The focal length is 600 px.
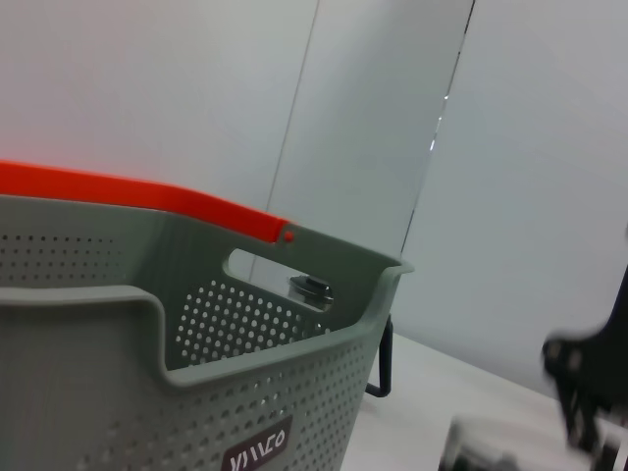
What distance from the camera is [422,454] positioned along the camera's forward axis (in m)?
0.580

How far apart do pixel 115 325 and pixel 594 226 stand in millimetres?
843

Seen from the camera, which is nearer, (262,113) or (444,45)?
(262,113)

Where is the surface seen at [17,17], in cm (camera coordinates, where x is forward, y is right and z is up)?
(40.8, -19.7, 15.1)

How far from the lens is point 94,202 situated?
48.2cm

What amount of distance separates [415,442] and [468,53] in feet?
2.079

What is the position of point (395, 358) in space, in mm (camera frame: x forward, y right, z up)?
(861, 127, -171)

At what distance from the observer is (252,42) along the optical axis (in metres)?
0.596

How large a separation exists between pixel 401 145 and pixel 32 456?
31.50 inches

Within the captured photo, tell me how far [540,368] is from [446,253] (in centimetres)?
22.5

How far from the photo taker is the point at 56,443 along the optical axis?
195 mm

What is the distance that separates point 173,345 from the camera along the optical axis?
0.551 metres

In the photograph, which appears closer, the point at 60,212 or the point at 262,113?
the point at 60,212

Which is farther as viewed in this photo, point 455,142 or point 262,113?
point 455,142

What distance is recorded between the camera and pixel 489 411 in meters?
0.747

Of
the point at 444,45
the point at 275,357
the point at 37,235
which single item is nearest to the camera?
the point at 275,357

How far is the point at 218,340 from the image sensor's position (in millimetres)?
533

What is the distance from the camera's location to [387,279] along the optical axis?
0.380 metres

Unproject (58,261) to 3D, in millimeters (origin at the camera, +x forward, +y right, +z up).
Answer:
(468, -194, -17)

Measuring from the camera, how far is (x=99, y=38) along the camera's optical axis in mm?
462

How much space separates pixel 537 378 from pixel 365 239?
0.338 meters

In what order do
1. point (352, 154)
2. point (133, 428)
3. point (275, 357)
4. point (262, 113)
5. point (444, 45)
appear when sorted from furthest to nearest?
point (444, 45) → point (352, 154) → point (262, 113) → point (275, 357) → point (133, 428)

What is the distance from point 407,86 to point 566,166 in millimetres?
266
